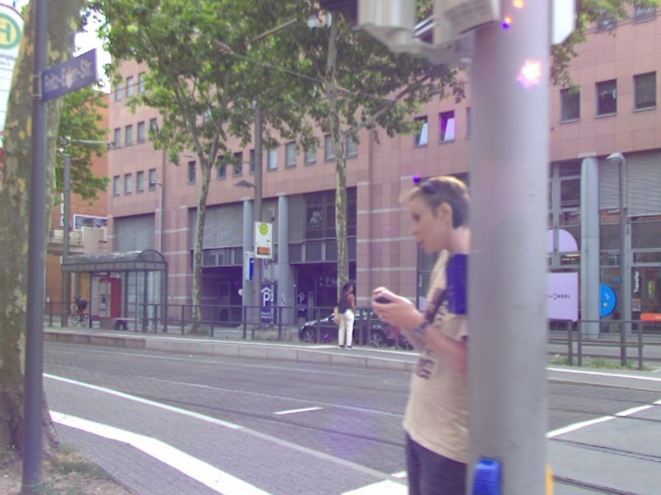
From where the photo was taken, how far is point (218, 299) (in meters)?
44.8

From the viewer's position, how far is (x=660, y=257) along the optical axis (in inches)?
1132

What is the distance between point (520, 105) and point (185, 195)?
140 feet

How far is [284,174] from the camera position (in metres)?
37.9

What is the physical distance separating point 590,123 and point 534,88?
88.4ft

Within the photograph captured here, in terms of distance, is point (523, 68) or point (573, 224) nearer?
point (523, 68)

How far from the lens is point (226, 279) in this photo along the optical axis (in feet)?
149

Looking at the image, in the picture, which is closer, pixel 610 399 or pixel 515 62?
pixel 515 62

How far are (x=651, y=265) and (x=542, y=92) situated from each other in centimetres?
2577

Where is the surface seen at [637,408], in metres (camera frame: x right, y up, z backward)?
(4.28, -2.19, -9.80)

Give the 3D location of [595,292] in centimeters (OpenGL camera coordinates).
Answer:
(995, -165, -2656)

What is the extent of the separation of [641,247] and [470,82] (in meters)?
25.9

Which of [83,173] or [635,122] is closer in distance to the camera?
[635,122]

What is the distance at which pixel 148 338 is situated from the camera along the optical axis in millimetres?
21703

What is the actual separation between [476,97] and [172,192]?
1723 inches

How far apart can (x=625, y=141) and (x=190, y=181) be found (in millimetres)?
26038

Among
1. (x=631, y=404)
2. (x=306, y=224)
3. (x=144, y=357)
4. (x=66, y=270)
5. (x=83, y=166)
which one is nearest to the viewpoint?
(x=631, y=404)

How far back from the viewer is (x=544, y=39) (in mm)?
2107

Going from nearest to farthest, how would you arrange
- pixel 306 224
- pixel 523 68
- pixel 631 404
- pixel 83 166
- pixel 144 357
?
pixel 523 68
pixel 631 404
pixel 144 357
pixel 83 166
pixel 306 224

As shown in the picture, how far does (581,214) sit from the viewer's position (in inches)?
1234

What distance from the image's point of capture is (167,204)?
1773 inches

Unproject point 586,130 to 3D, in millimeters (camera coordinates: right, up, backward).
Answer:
(9699, 4264, -27069)

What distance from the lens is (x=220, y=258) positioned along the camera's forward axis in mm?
41482
